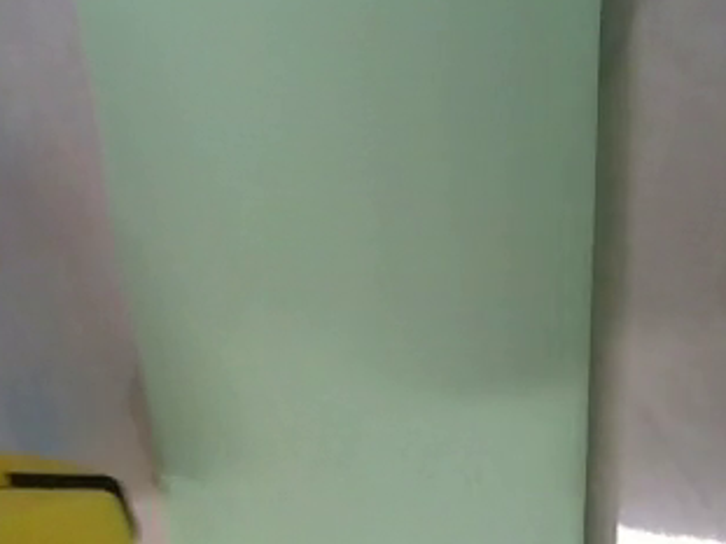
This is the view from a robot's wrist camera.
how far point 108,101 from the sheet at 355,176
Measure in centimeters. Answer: 5.7 centimetres
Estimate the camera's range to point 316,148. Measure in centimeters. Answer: 13.7 centimetres
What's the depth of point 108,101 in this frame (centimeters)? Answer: 16.6 centimetres
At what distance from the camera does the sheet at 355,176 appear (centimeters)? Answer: 13.3 centimetres
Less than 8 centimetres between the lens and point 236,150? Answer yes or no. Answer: no
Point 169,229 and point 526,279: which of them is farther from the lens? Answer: point 169,229
